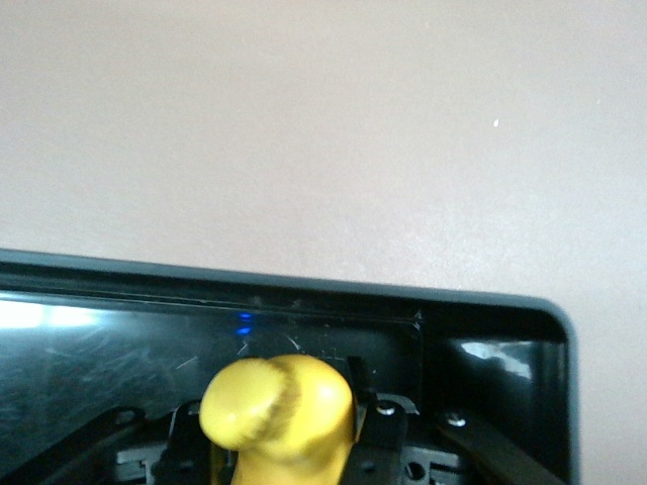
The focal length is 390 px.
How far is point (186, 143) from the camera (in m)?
0.21
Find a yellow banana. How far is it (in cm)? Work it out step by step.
Pixel: (278, 409)
Edge pixels: (199, 419), (354, 419)
Size in pixels = 354 - 199 = 155 px
Physical size ≈ 4.4 cm
Depth = focal length × physical size / size in pixels = 390 × 4.4 / 155 = 11.1 cm
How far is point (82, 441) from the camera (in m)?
0.10
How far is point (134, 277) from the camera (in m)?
0.12
